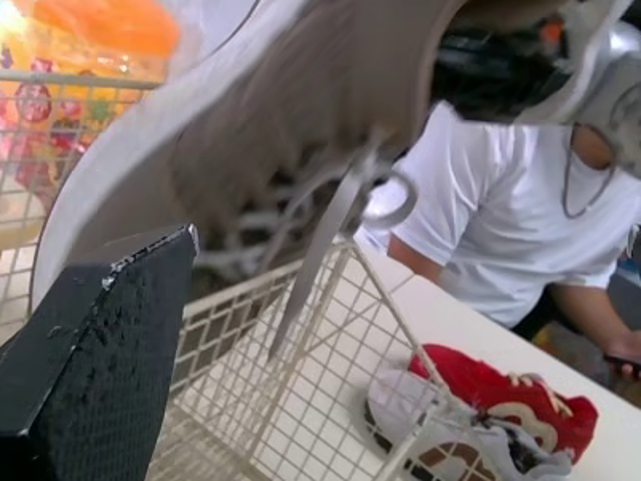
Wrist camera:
Question: What's the camera depth reading for the point at (x=483, y=235) (m)? Use a full sentence.
Answer: From where the picture was taken, the point at (x=483, y=235) is about 0.956m away.

Question: What's the camera depth reading for the point at (x=472, y=277) (m)? Use a full sentence.
Answer: From where the picture was taken, the point at (x=472, y=277) is about 0.974m away.

Question: What's the camera depth reading for the point at (x=493, y=219) (m)? Use a full sentence.
Answer: From where the picture was taken, the point at (x=493, y=219) is about 0.950m away.

Question: What's the camera depth reading for the point at (x=577, y=75) (m)? Use a full sentence.
Answer: From where the picture was taken, the point at (x=577, y=75) is about 0.277m away.

Question: What's the camera depth reading for the point at (x=504, y=456) (m)? Use a full sentence.
Answer: From where the picture was taken, the point at (x=504, y=456) is about 0.394m away.

Question: What's the camera depth reading for the point at (x=528, y=234) (m)? Use a full sentence.
Answer: From where the picture was taken, the point at (x=528, y=234) is about 0.964m away.

Question: Looking at this photo, what's the depth of the point at (x=504, y=190) (m)? Use a full sentence.
Answer: In this image, the depth of the point at (x=504, y=190) is roughly 0.927m.

Question: For the log: distance between the point at (x=504, y=190) and the point at (x=577, y=75) (m)? Use a full sentence.
Answer: The distance from the point at (x=504, y=190) to the point at (x=577, y=75) is 0.669m.

